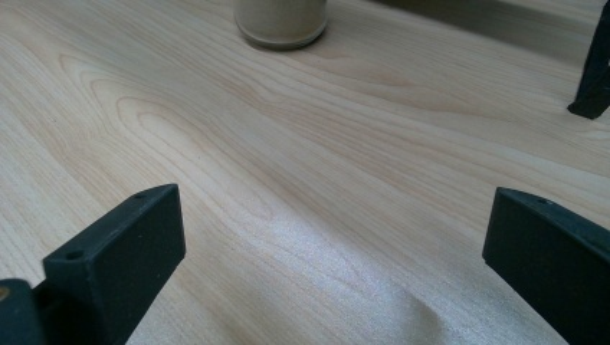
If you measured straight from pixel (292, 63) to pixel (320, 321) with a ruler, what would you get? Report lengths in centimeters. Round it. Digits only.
21
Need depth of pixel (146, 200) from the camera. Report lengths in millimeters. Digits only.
78
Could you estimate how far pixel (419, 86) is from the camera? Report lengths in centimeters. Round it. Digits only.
25
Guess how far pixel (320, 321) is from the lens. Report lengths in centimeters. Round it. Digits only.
14
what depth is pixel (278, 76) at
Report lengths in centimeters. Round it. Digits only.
26
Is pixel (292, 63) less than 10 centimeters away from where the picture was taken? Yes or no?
No
